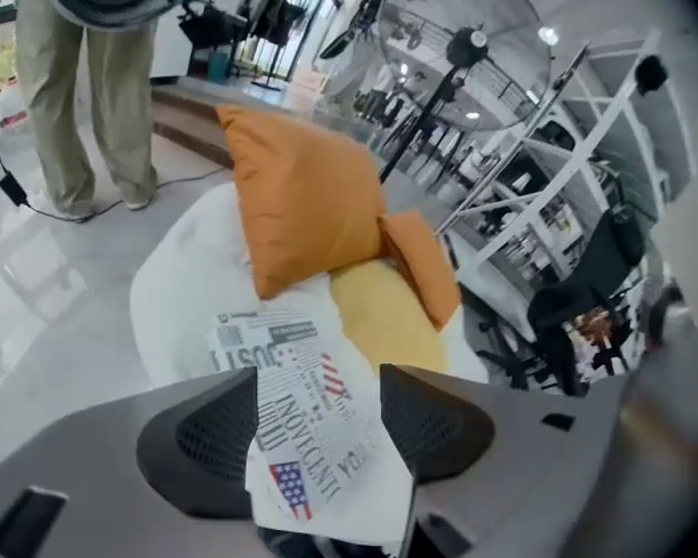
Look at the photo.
Measured from the camera, point [409, 346] is 46.0 cm away.
The estimated depth of the book located at [293, 406] from the camera is 23.4 cm.
The camera is separated from point [232, 300] by 28.4 cm.
Ranking point [244, 193] and point [305, 115] by depth, the farther comes out as point [305, 115].
From where the picture was taken, point [426, 318] is about 53.5 cm away.
The additional distance from the camera to point [388, 232], beyond point [289, 191], is 21.2 cm.
